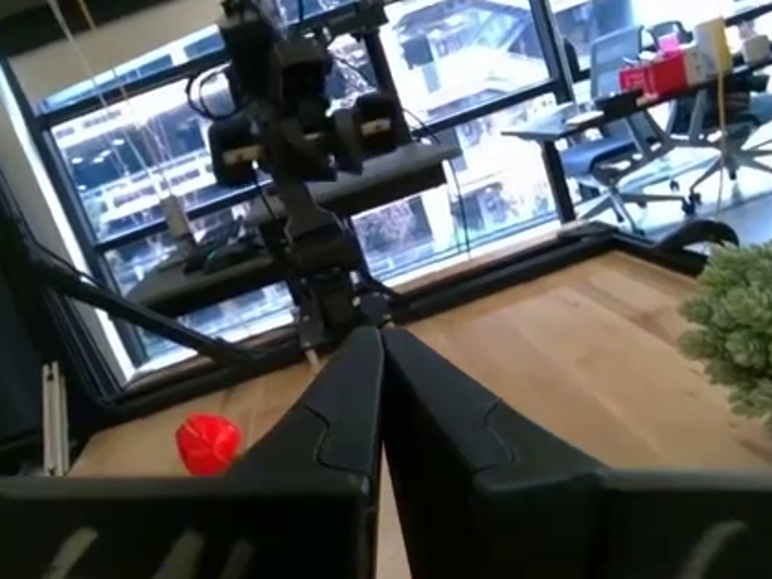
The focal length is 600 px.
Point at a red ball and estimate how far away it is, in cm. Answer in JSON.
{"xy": [204, 434], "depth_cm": 56.2}
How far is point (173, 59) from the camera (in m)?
3.373
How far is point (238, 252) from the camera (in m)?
1.299
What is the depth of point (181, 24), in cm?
333.5
